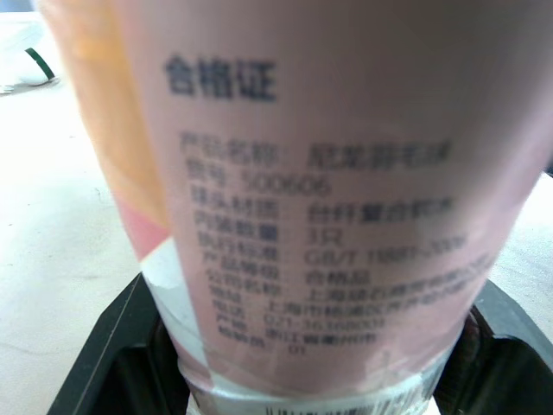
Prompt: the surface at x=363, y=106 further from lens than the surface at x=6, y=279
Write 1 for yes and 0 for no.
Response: 0

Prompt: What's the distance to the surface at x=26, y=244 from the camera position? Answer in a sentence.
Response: Its depth is about 5.7 in.

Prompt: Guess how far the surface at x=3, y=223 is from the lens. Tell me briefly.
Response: Approximately 6.1 in.

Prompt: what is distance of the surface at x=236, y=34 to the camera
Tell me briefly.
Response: 1.5 in from the camera.

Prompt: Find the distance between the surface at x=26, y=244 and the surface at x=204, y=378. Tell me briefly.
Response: ~5.0 in

